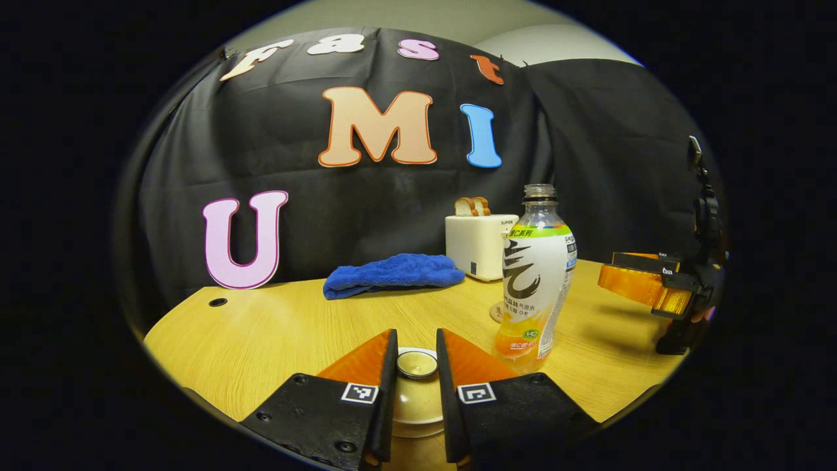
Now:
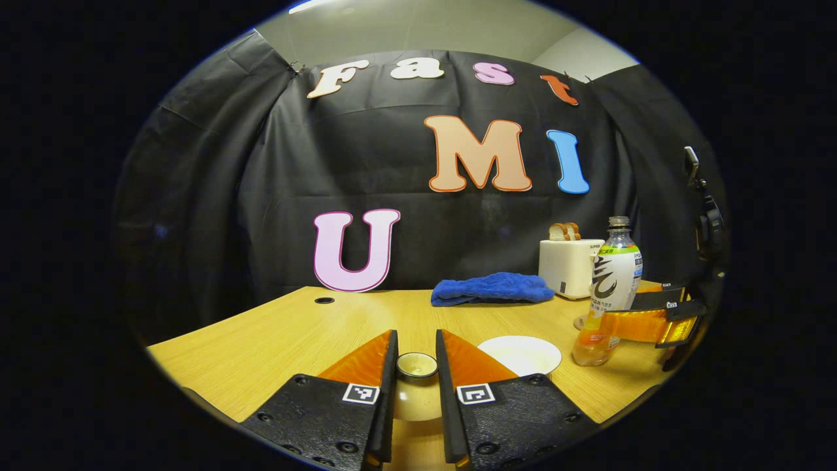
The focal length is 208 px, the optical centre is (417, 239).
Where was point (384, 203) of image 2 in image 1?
[272, 184]
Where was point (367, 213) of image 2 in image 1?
[253, 197]
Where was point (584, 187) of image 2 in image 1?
[496, 161]
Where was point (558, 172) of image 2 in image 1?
[468, 145]
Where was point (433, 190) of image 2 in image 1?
[322, 165]
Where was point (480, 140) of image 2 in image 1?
[382, 111]
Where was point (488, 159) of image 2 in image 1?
[388, 131]
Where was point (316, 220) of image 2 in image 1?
[205, 210]
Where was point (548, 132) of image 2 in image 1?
[462, 106]
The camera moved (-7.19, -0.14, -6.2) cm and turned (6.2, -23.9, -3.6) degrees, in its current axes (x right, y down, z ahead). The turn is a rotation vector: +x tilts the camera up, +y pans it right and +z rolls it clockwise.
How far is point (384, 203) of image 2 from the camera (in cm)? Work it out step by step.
Same point in image 1: (272, 184)
Lens distortion: too large to triangulate
Estimated depth ~ 73.7 cm
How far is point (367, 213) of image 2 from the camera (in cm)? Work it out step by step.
Same point in image 1: (253, 197)
Lens distortion: too large to triangulate
Estimated depth ~ 73.7 cm
